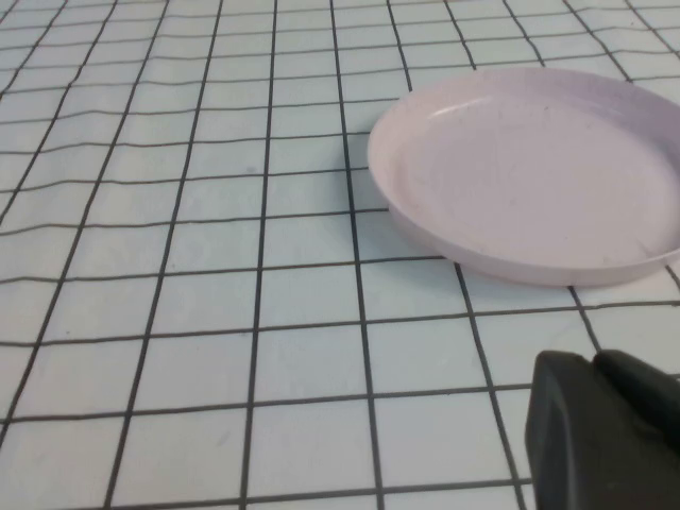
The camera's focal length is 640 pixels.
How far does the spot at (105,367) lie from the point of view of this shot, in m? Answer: The spot at (105,367) sits about 0.281 m away.
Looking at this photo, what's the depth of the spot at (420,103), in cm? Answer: Approximately 40.3 cm.
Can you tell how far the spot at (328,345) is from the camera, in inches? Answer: The depth is 11.2 in.
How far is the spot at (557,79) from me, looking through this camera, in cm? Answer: The spot at (557,79) sits about 41.1 cm away.
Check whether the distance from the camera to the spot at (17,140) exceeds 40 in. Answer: nope
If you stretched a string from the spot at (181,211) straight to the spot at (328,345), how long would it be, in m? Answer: My estimate is 0.131 m.
